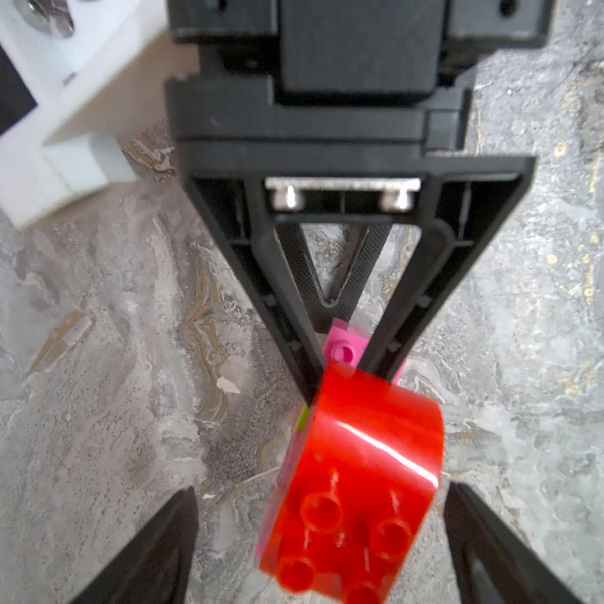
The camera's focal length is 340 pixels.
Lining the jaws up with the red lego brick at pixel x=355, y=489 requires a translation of 7 millimetres right and 20 millimetres up.
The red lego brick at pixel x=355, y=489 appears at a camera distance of 76 millimetres.
